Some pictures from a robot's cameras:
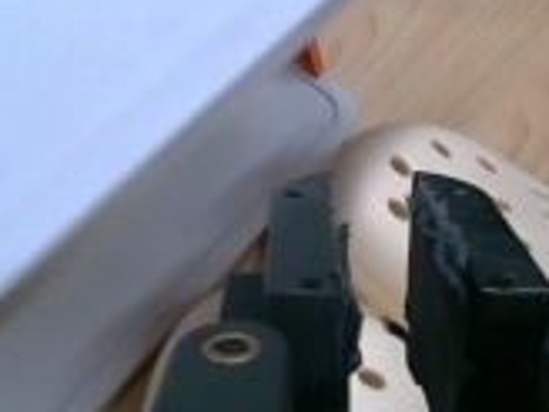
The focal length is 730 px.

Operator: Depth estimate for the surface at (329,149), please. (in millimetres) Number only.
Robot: 339
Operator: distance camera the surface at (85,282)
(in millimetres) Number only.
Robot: 282
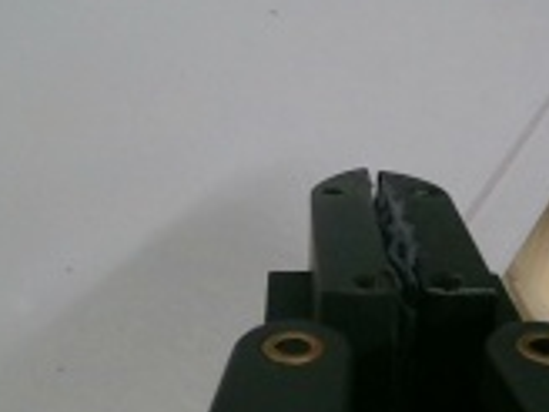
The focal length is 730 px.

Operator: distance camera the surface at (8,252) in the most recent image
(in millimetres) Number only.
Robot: 105
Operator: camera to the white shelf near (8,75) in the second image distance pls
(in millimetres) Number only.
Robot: 120
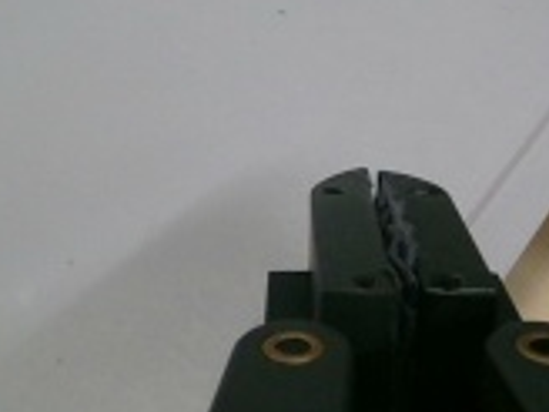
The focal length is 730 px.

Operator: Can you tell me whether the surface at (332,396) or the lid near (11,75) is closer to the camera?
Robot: surface at (332,396)
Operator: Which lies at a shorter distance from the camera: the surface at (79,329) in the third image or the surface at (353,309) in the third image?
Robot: surface at (353,309) in the third image
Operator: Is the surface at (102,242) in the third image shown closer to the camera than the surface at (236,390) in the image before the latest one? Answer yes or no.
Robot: no
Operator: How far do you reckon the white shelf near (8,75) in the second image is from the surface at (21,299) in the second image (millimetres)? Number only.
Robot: 40
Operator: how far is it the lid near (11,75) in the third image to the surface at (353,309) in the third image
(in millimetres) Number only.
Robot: 75
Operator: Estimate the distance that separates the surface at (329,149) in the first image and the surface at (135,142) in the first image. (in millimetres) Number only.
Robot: 217
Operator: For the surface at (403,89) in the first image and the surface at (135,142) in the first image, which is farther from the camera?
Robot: surface at (403,89) in the first image
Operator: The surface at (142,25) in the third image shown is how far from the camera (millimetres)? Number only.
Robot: 130
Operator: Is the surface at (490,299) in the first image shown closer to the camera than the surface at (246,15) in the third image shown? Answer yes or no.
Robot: yes
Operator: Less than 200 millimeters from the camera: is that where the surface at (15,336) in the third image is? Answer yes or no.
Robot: yes
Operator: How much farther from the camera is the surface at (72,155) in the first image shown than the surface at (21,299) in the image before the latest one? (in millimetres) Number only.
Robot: 24
